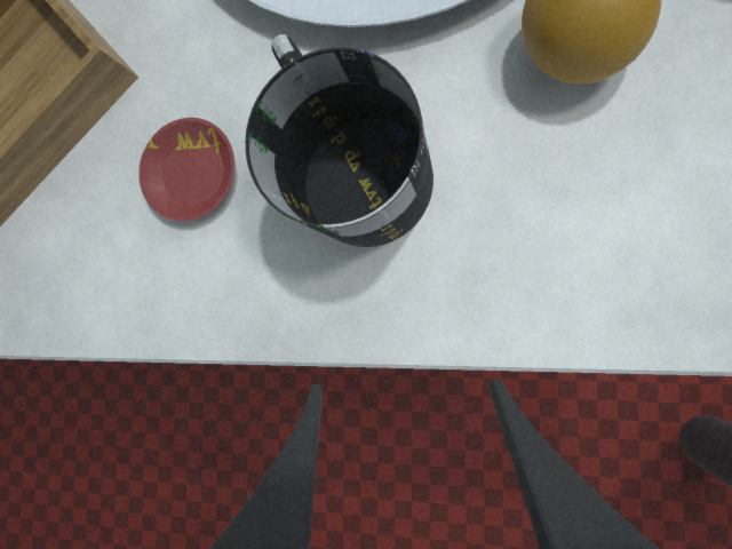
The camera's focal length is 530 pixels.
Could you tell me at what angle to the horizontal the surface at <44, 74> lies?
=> 0 degrees
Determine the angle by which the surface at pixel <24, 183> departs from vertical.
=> 0 degrees
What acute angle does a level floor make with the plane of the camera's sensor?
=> 13 degrees
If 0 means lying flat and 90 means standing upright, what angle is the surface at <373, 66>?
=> 89 degrees
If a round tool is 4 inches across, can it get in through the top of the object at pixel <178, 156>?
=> No
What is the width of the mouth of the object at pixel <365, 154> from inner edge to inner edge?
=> 3 inches
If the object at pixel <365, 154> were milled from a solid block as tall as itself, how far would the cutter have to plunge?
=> 3 inches
